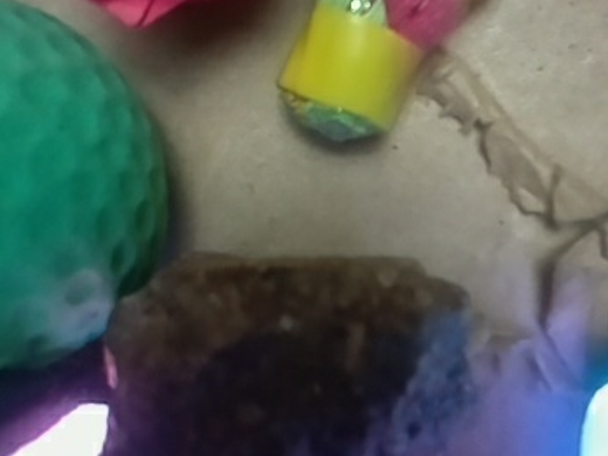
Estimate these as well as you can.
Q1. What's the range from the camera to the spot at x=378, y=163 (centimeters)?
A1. Roughly 6.3 centimeters from the viewpoint.

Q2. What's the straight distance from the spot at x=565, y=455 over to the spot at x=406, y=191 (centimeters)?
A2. It's about 3.4 centimeters.

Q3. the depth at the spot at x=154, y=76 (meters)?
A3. I'd estimate 0.065 meters.

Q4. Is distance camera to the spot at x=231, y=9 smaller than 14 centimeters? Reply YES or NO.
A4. YES

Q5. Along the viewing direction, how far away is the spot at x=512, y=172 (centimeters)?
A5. Close to 6.1 centimeters.

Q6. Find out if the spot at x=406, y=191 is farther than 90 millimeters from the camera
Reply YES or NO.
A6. NO

